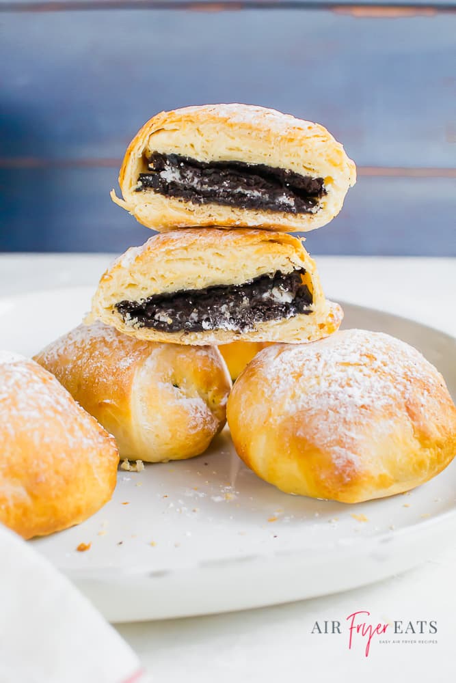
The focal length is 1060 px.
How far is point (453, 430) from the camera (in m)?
0.234
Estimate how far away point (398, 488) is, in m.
0.224
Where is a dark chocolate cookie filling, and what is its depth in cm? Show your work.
Location: (222, 304)
Edge pixels: (122, 317), (311, 294)
Apparent size = sqrt((311 - 122)^2 + (317 - 294)^2) = 190 px
Physical size ≈ 4.7 cm
Distance = focal length * physical size / apparent size = 1060 * 4.7 / 190 = 26.2 cm
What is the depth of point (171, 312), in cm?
26.0
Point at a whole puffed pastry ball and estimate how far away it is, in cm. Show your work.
Location: (143, 390)
Edge pixels: (46, 347), (223, 424)
Apparent size = sqrt((223 - 46)^2 + (424 - 347)^2) = 193 px
Physical size ≈ 4.6 cm
Distance = focal length * physical size / apparent size = 1060 * 4.6 / 193 = 25.3 cm
